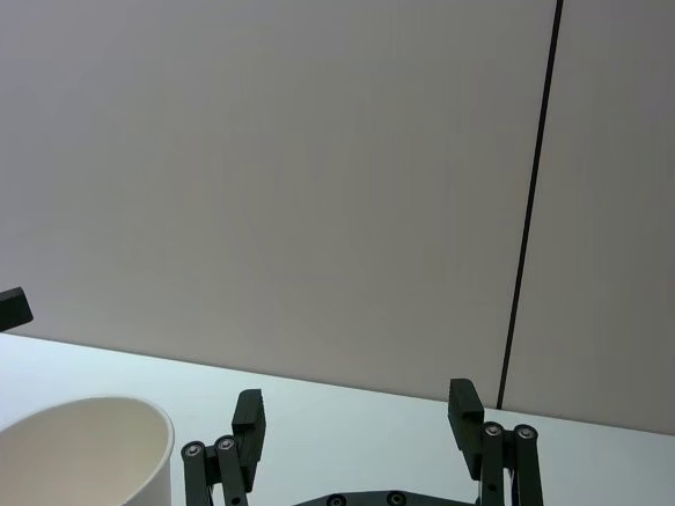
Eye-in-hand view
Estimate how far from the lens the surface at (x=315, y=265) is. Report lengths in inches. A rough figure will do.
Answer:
~16 inches
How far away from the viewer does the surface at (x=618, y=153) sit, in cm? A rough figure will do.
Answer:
~32 centimeters
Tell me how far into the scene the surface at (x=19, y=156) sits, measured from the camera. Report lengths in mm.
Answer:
~452 millimeters
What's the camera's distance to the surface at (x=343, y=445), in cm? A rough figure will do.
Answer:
~37 centimeters
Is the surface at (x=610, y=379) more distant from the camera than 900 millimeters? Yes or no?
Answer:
No
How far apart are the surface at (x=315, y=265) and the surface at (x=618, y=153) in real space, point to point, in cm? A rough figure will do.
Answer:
~25 centimeters
